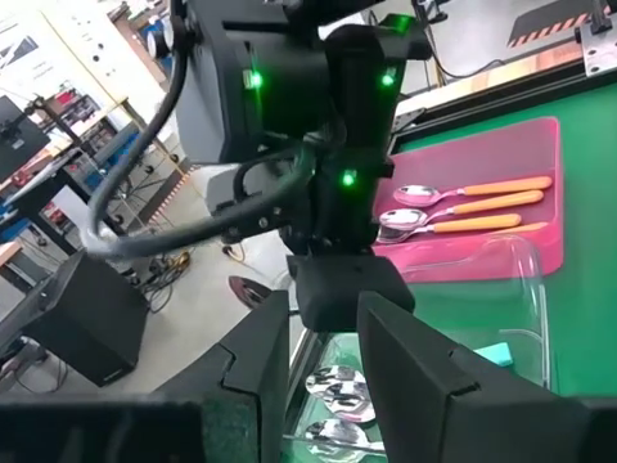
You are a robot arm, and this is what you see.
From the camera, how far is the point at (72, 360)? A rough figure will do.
2.20 m.
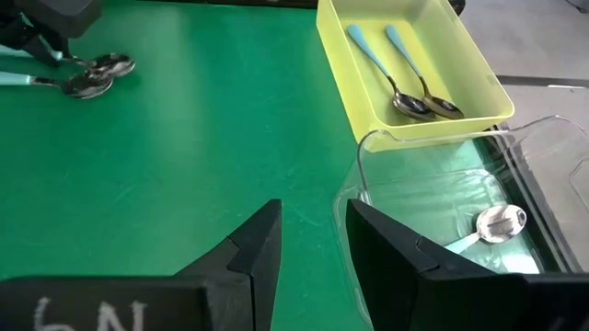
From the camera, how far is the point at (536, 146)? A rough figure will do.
0.34 m.
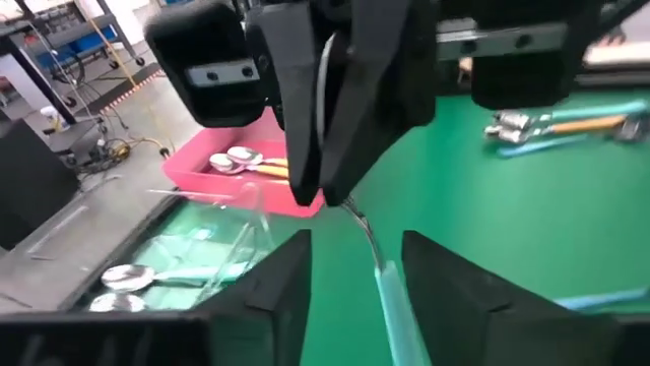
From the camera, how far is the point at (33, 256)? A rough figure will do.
0.36 m.
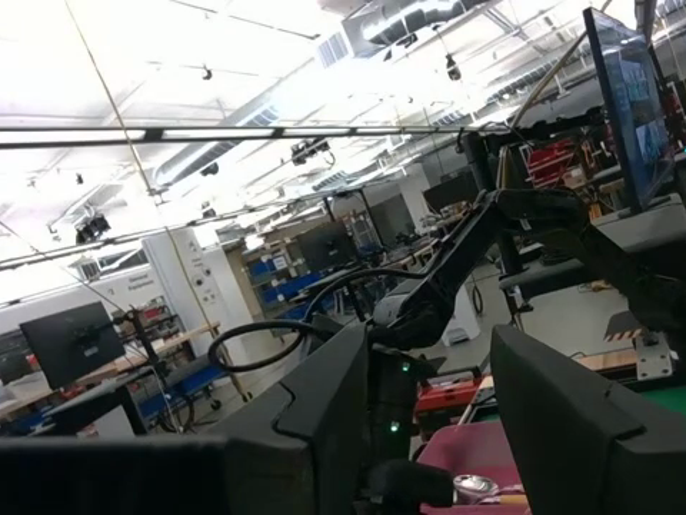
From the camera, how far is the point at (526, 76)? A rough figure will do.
5.02 m.
